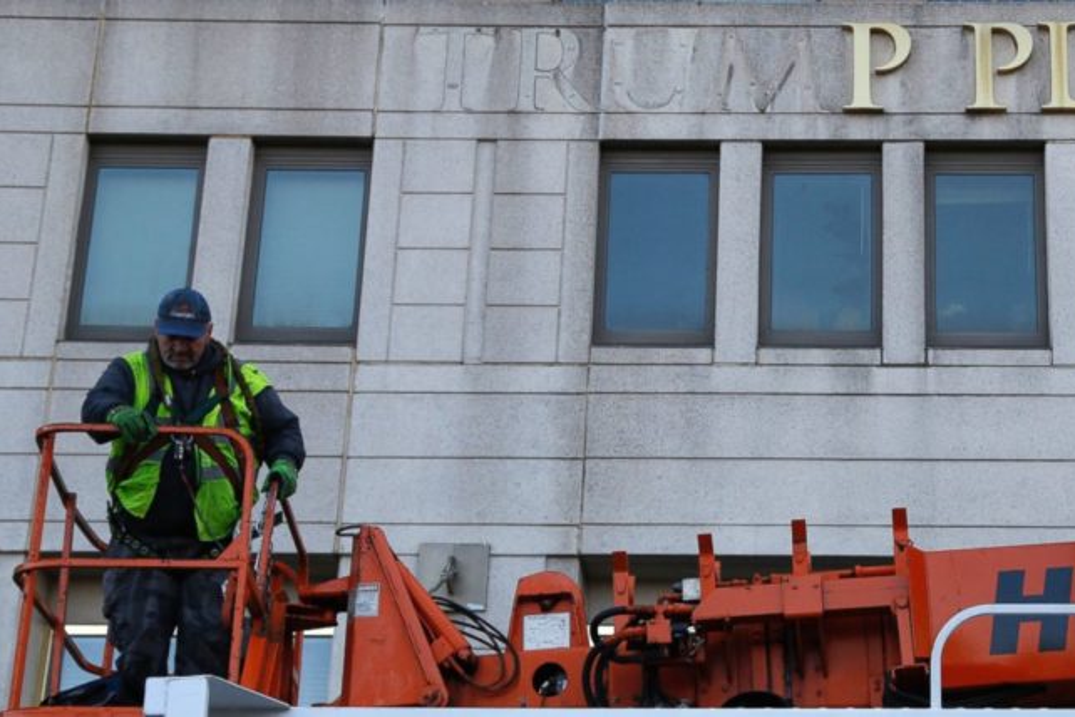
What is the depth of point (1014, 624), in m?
6.70
